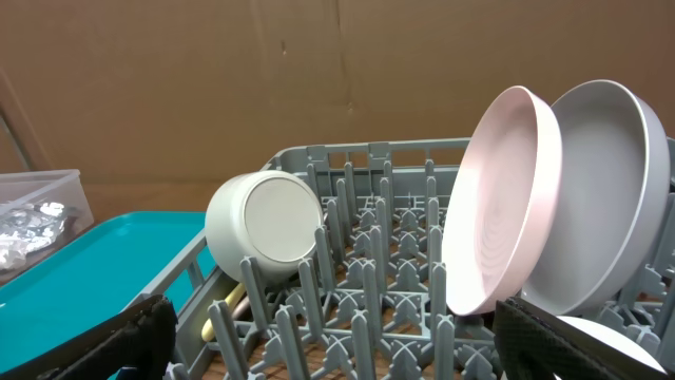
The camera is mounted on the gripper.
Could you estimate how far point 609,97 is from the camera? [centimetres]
23.5

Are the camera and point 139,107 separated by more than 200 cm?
nope

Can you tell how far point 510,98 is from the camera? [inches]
10.8

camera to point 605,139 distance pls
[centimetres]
24.4

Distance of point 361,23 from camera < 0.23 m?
nope

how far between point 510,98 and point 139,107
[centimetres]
70.6

